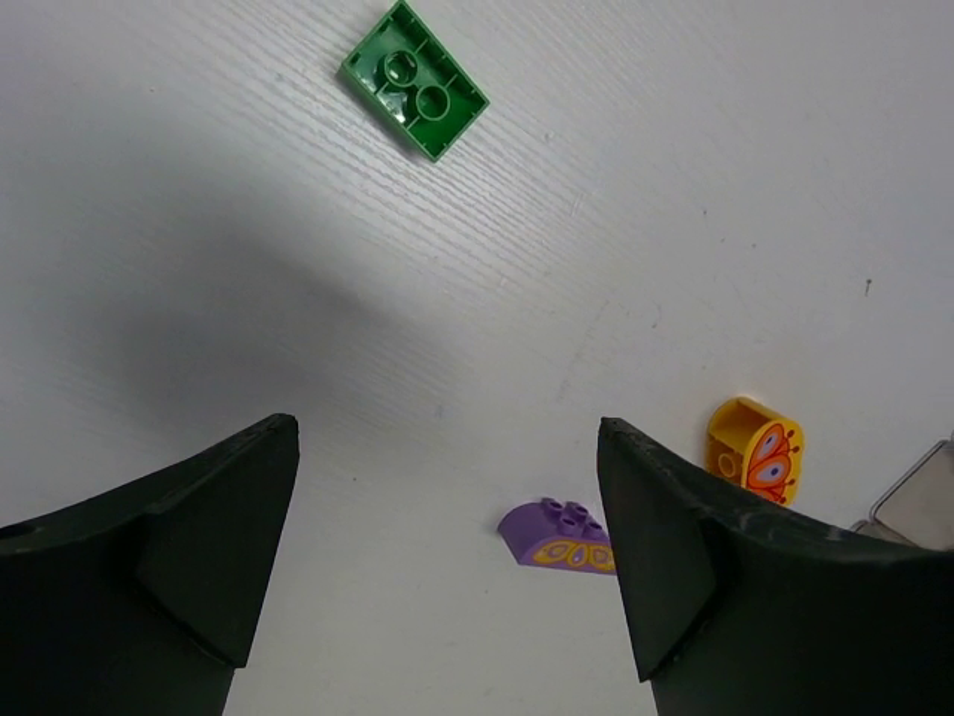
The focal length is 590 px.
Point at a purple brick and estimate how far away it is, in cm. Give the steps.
Location: (547, 533)
Edges: (554, 566), (562, 504)
Span in the image = √((562 − 554)² + (566 − 504)²) = 63 px
Actual span ≈ 3.3 cm
Distance from the camera = focal length × actual span / span in the image = 590 × 3.3 / 63 = 30.9 cm
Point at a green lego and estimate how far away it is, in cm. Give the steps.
Location: (403, 70)
Edges: (368, 34), (466, 127)
Span in the image = √((466 − 368)² + (127 − 34)²) = 135 px
Actual span ≈ 4.8 cm
Distance from the camera = focal length × actual span / span in the image = 590 × 4.8 / 135 = 21.0 cm
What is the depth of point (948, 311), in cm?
36.0
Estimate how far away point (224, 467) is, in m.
0.11
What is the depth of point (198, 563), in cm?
9.7
